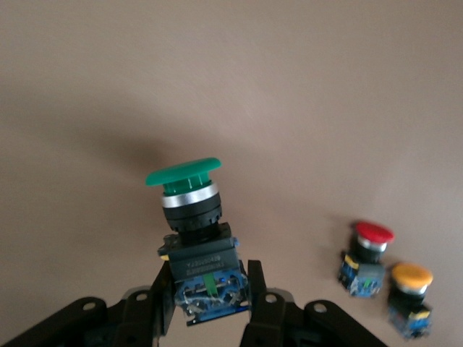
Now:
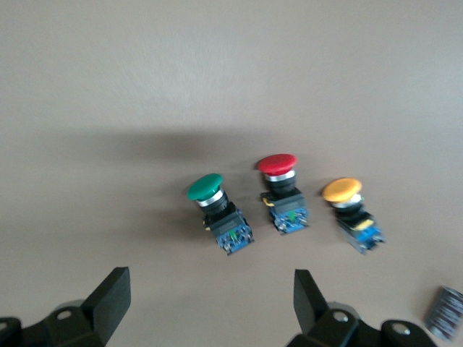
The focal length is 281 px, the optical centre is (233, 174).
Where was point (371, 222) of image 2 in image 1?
[427, 315]
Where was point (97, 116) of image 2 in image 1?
[246, 125]
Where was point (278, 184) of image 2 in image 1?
[368, 251]
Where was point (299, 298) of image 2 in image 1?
on the gripper
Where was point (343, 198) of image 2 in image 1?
[413, 284]
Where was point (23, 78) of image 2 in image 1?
[203, 64]
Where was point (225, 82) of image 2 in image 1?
[362, 144]
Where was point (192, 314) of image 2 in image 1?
[228, 336]
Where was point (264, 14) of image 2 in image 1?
[419, 104]
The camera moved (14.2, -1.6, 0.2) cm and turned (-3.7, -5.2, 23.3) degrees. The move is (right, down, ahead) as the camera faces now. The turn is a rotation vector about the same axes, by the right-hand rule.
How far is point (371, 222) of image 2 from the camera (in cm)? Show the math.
In image 1: (427, 315)
Lens distortion: small
Without the rotation = (427, 315) rotated by (3.7, 5.2, -23.3) degrees = (502, 206)
Shift in x = 502 - 371 = 131 px
Pixels from centre = 502 - 233 = 269 px
Depth = (focal length * move right - pixels from centre * move ahead) / shift = (281 * 14.2 - 269 * 0.2) / 131 = (3990.2 - 53.8) / 131 = 3936.4 / 131 = 30.0 cm
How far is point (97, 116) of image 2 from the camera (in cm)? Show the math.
In image 1: (246, 125)
Lens distortion: small
Without the rotation = (246, 125) rotated by (3.7, 5.2, -23.3) degrees = (247, 100)
Shift in x = 247 - 97 = 150 px
Pixels from centre = 247 - 233 = 14 px
Depth = (focal length * move right - pixels from centre * move ahead) / shift = (281 * 14.2 - 14 * 0.2) / 150 = (3990.2 - 2.8) / 150 = 3987.4 / 150 = 26.6 cm
